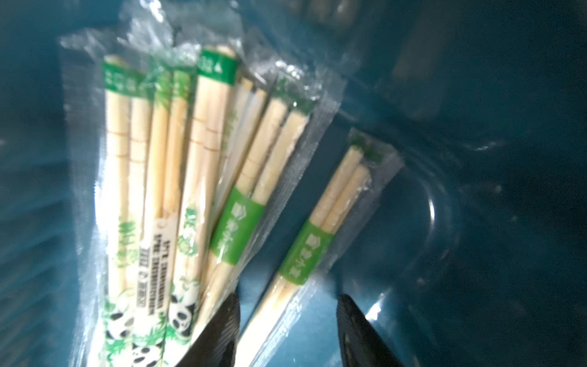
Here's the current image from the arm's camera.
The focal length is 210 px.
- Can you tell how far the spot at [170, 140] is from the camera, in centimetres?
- 6.1 centimetres.
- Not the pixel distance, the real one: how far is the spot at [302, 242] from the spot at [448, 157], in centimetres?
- 5.9 centimetres.
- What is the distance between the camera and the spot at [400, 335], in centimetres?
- 9.2 centimetres.
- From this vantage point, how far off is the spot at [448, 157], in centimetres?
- 7.2 centimetres.
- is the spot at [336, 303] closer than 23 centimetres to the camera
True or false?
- True.
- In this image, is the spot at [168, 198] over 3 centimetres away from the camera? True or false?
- True.
